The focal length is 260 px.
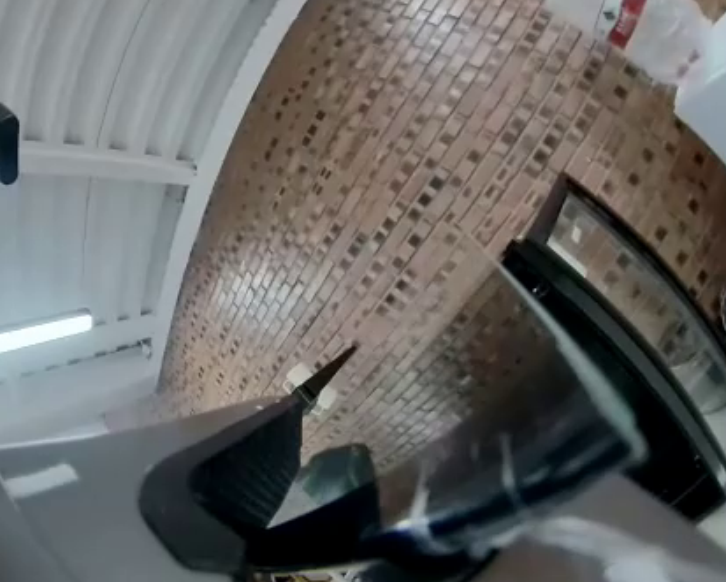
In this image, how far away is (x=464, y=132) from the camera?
0.81 m

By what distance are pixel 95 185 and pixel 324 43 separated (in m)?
1.55

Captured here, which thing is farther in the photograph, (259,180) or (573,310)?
(259,180)

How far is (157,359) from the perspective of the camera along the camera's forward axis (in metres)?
2.06

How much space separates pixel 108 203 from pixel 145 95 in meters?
0.73

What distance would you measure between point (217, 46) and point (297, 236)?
4.409 ft

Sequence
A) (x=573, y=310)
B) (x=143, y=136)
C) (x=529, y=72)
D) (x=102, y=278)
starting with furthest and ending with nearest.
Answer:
(x=102, y=278), (x=143, y=136), (x=529, y=72), (x=573, y=310)

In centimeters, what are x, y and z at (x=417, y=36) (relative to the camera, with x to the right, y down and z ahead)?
(24.5, -99.1, 78.5)

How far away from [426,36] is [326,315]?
124.0 centimetres

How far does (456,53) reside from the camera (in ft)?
2.47

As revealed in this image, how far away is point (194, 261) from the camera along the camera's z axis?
153.6cm

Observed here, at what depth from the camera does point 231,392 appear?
159.5 cm

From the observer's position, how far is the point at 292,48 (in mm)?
994

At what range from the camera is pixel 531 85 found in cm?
68.7

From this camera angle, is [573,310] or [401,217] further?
[401,217]

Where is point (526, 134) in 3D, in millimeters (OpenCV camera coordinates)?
(555, -503, 737)

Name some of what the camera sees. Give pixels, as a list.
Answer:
- pane (561, 447)

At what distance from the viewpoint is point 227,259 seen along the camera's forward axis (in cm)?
139.0
